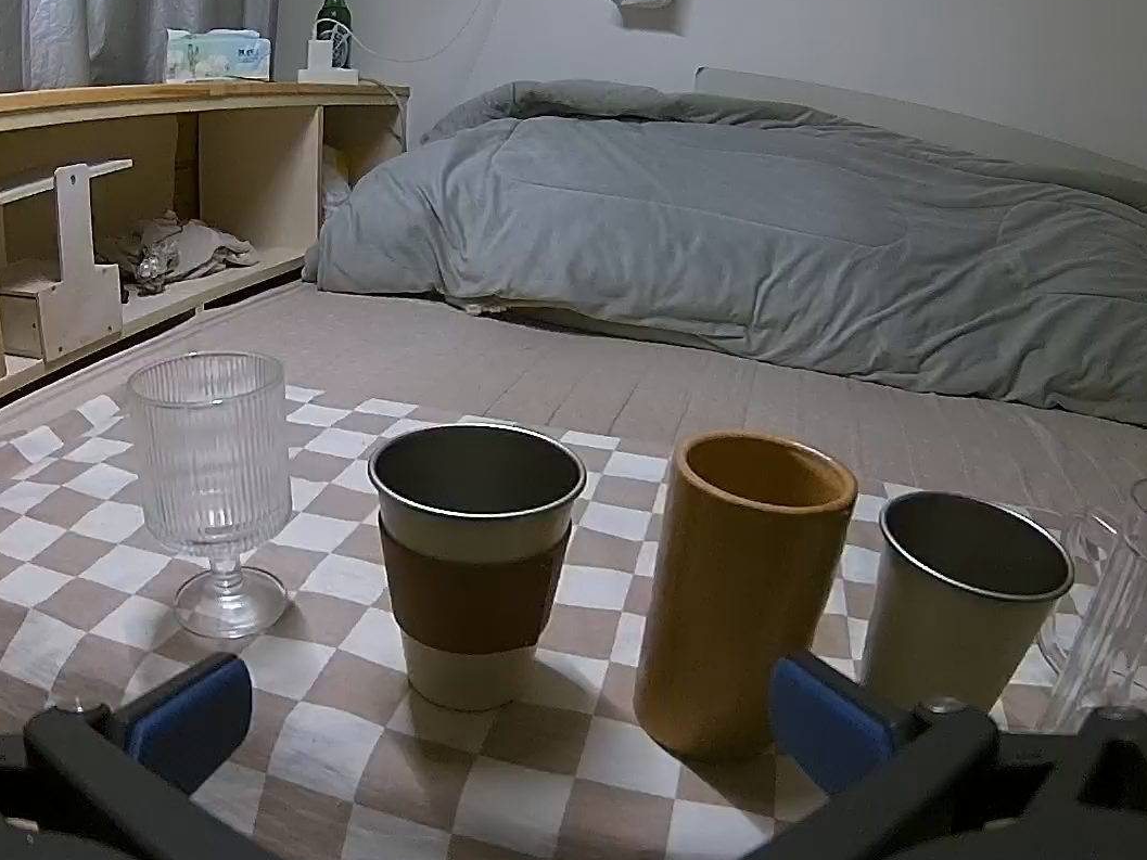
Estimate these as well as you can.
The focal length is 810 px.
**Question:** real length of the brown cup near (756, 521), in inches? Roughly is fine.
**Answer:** 5 inches

